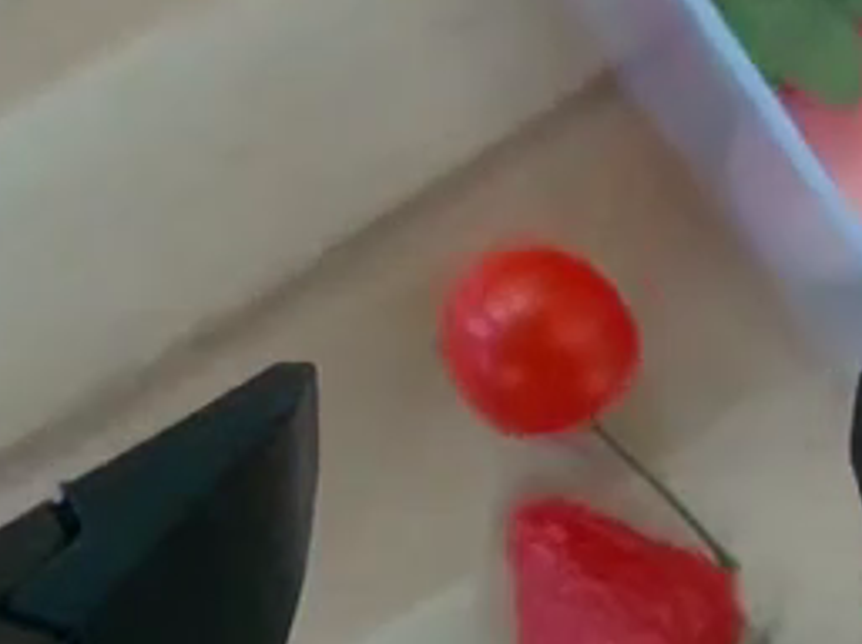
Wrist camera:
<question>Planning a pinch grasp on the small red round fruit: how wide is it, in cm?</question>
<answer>2.6</answer>
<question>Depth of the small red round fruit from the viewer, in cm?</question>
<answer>14.2</answer>
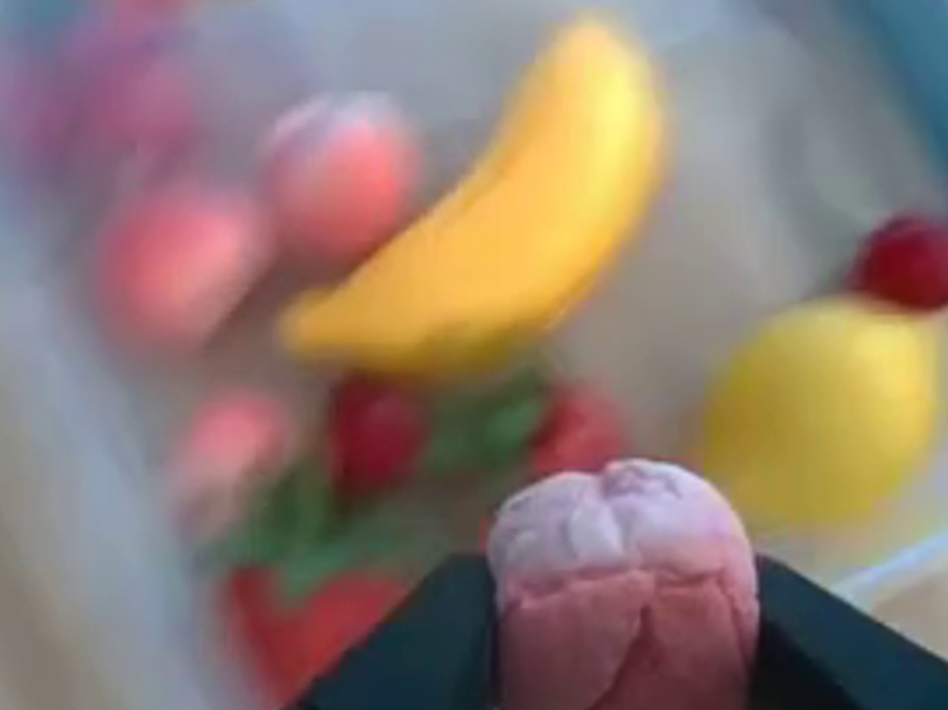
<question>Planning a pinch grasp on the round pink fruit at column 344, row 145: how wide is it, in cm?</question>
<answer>3.1</answer>
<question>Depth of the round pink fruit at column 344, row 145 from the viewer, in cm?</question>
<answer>22.1</answer>
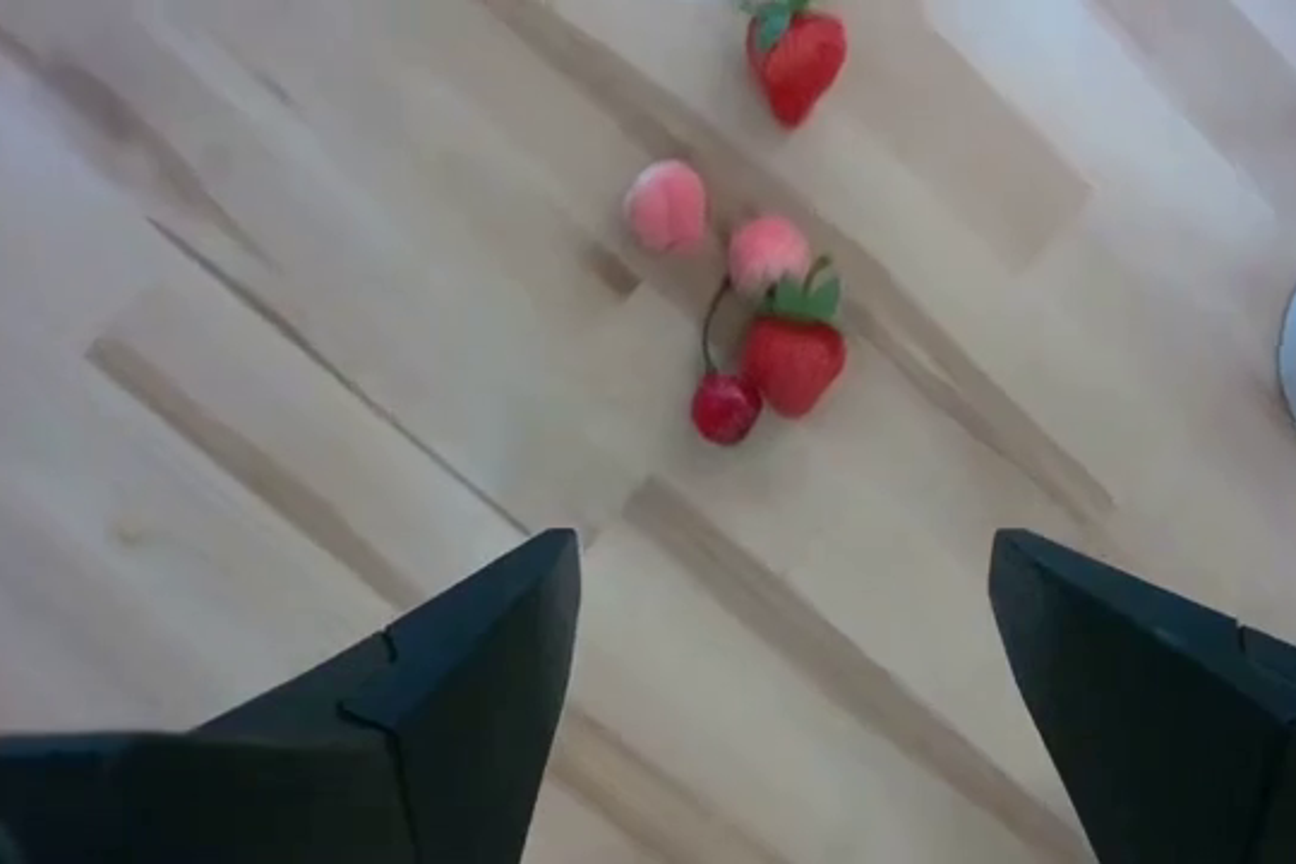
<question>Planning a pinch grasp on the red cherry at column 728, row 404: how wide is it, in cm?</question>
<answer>2.1</answer>
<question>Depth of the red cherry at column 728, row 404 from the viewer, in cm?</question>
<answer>24.3</answer>
